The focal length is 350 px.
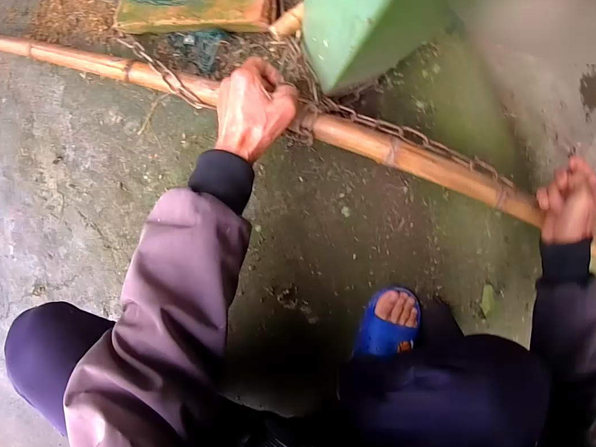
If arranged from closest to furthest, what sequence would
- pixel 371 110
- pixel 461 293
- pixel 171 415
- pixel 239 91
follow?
pixel 171 415, pixel 239 91, pixel 371 110, pixel 461 293

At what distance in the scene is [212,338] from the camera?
0.277 meters

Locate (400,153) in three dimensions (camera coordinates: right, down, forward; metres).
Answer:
(0.121, -0.080, 0.389)

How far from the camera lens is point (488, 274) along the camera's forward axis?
1.725ft

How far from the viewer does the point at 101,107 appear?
1.583 ft

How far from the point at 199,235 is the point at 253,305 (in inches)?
11.88

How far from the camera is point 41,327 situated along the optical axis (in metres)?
0.232

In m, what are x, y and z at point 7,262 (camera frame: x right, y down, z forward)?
(-0.601, 0.080, 0.544)

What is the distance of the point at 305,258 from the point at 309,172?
5.15 inches

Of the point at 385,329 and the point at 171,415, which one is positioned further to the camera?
the point at 385,329

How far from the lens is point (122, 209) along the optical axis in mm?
522

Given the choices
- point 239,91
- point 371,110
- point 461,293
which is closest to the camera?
point 239,91

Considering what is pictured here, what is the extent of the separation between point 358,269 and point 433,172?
0.705 feet

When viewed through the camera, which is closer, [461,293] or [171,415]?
[171,415]

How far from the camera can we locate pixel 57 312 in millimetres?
251

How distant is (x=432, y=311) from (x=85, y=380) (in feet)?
1.656

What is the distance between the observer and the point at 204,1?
1.306ft

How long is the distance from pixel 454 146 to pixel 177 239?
408 mm

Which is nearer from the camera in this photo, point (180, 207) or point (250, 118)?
point (180, 207)

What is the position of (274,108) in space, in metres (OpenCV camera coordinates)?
(-0.021, -0.112, 0.330)

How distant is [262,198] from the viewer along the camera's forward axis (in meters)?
0.518

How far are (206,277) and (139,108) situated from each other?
0.349 metres

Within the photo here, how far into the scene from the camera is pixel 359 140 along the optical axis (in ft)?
1.294
